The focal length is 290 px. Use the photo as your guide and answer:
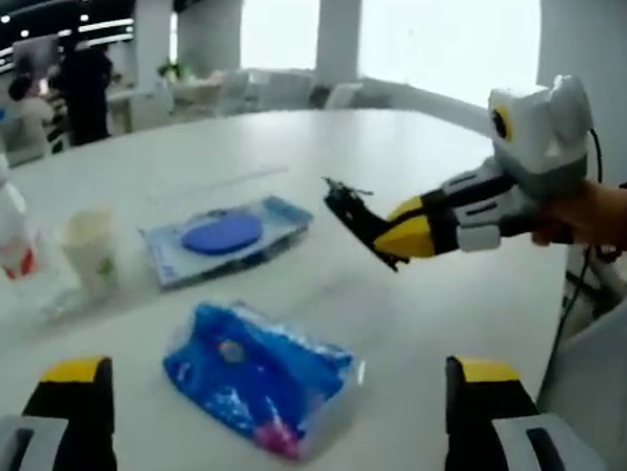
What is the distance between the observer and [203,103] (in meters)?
2.878

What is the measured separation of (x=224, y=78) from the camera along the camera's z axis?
7.788 feet

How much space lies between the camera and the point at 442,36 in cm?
187.2

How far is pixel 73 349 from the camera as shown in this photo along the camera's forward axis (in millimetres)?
186

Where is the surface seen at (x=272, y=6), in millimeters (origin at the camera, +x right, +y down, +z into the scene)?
(-452, -3159, 3081)

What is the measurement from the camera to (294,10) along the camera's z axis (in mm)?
2889

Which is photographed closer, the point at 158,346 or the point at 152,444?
the point at 152,444

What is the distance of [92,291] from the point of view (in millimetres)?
231

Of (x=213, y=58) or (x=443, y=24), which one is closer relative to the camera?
(x=443, y=24)

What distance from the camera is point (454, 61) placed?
6.248ft

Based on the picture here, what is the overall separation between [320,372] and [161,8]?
20.315 feet

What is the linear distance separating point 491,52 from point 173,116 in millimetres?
3181

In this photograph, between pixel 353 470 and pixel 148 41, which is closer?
pixel 353 470

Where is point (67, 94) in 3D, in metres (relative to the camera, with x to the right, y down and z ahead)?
(-1.954, -1.184, 1.528)

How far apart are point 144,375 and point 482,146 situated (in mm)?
1517

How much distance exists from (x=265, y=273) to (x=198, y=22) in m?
6.182

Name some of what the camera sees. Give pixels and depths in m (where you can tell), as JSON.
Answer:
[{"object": "paper cup", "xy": [92, 249], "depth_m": 0.211}, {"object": "clear bottle", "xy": [10, 224]}, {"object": "black coiled cable", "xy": [346, 201]}, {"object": "crinkled blue packet", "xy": [259, 375], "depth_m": 0.186}, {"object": "white table", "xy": [431, 368], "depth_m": 0.230}, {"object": "flat blue pack", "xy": [225, 238], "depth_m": 0.347}]

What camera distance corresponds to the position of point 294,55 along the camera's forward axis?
322.0 centimetres
